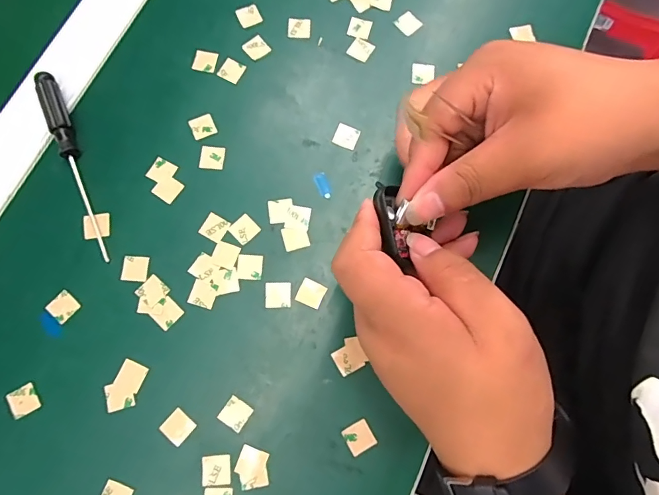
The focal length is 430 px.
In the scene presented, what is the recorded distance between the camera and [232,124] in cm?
28.8

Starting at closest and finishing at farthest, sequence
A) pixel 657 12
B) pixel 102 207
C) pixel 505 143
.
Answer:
1. pixel 505 143
2. pixel 102 207
3. pixel 657 12

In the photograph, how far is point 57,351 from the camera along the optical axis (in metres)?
0.252

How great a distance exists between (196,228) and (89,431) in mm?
130

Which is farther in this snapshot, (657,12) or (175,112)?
(657,12)

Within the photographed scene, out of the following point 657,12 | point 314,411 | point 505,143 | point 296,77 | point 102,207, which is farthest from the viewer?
point 657,12

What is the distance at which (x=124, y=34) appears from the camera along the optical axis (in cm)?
30.0

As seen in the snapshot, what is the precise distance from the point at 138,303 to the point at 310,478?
5.62 inches

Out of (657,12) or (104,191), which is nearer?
(104,191)

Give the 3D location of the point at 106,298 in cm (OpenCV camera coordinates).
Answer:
(-13.5, 3.1, 25.8)

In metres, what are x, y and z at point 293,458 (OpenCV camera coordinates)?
(-0.020, 0.119, 0.239)

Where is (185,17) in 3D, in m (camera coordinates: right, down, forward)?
(-0.103, -0.164, 0.307)

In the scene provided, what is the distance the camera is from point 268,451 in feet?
0.785

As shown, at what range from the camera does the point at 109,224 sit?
0.269m

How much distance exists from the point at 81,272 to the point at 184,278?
0.063m

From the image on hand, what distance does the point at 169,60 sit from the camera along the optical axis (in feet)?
0.975

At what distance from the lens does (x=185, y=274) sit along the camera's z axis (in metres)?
0.262

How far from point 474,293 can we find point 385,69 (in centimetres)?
18.3

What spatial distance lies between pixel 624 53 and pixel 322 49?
1.122 metres

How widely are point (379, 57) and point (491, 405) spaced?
9.35 inches

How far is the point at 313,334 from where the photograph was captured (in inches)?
10.05

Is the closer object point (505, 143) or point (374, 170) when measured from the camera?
point (505, 143)

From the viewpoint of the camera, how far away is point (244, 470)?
23.6 centimetres
